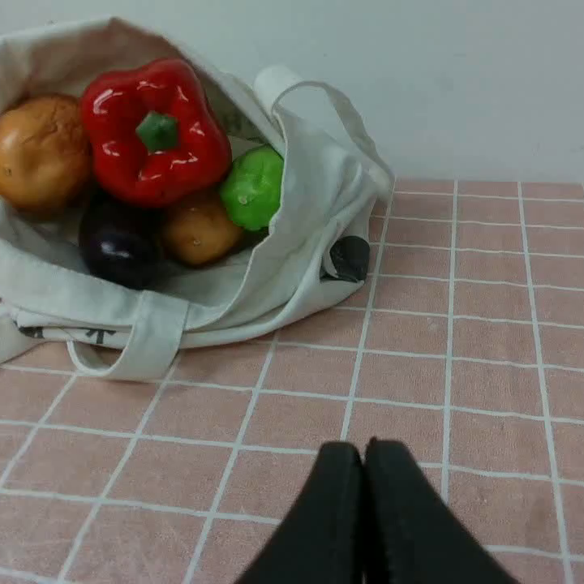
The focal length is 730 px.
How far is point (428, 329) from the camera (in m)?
0.425
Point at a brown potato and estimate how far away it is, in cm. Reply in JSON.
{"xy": [36, 149], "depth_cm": 39.0}
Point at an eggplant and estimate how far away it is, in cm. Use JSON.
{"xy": [118, 243], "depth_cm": 39.7}
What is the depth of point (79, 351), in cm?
38.5
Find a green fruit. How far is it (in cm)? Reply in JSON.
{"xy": [254, 187], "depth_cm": 42.9}
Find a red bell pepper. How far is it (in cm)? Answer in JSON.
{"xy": [152, 155], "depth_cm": 40.6}
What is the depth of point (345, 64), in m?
0.552
